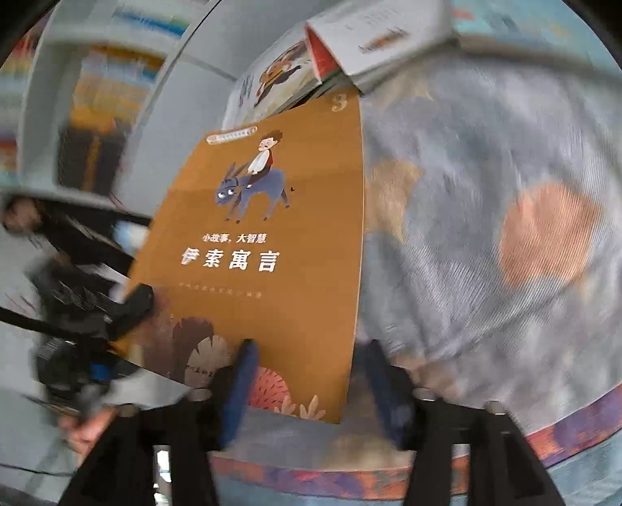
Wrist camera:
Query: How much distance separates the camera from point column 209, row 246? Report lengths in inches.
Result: Depth: 6.6 inches.
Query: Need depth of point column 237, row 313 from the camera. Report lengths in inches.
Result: About 5.3 inches.
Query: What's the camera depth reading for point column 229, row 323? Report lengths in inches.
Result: Roughly 5.2 inches from the viewpoint.
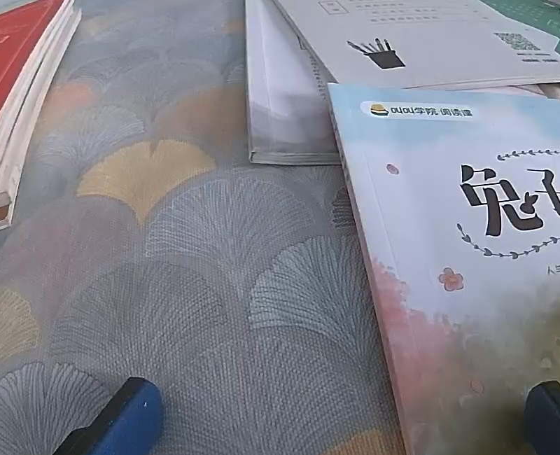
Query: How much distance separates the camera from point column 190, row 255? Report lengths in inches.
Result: Depth: 5.5 inches.
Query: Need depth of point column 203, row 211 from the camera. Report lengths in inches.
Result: About 6.0 inches.
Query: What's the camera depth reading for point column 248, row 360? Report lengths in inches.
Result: Roughly 4.6 inches from the viewpoint.
